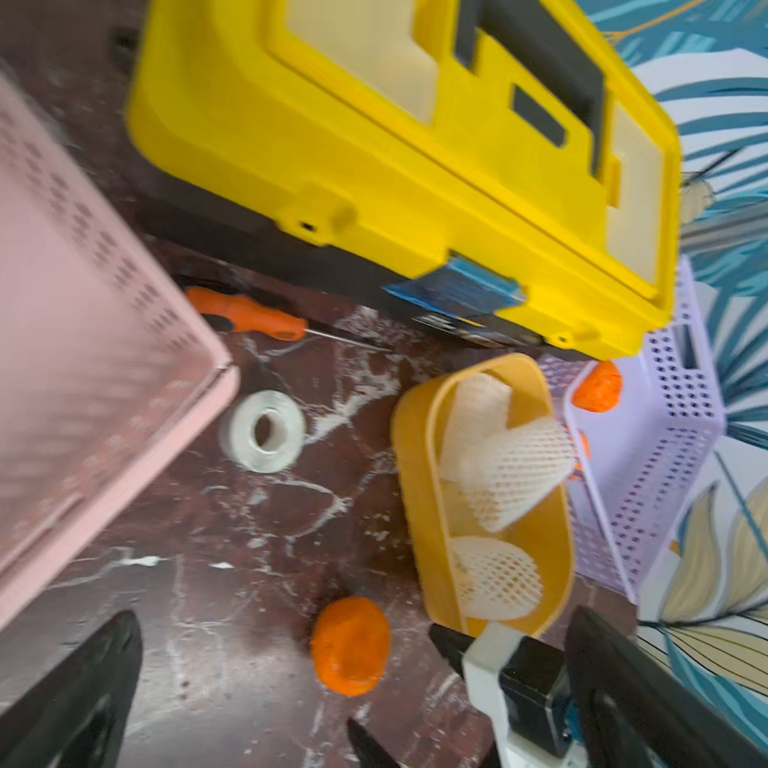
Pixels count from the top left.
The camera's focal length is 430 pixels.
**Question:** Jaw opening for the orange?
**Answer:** roughly 2.4 inches

